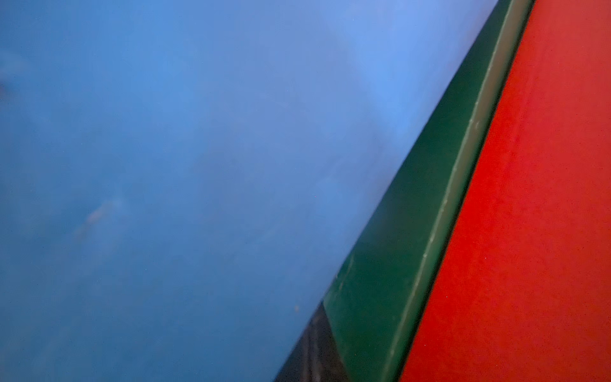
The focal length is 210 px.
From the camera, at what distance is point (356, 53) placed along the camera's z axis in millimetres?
61

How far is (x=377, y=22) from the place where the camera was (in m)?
0.062

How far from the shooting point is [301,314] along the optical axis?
0.217ft

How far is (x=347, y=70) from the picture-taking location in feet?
0.199

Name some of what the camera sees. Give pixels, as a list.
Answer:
- blue shoebox (165, 165)

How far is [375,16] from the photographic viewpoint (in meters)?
0.061

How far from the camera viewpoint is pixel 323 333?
70 mm

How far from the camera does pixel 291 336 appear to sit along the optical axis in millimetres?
65

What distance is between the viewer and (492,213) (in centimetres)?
8.8
